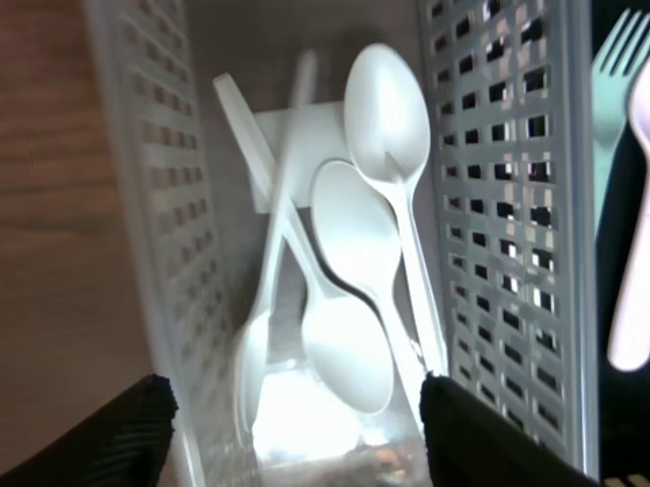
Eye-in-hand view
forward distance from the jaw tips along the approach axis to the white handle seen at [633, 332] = 4in
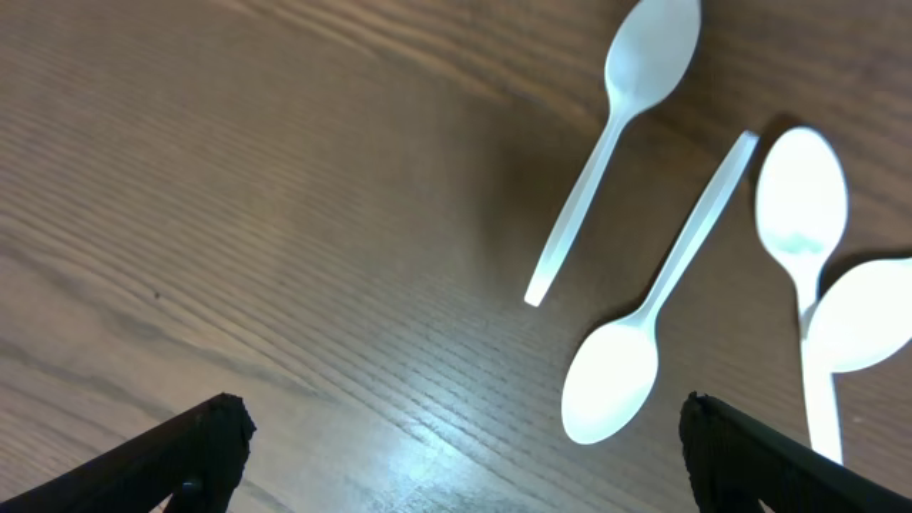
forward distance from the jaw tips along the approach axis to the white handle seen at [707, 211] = 6in
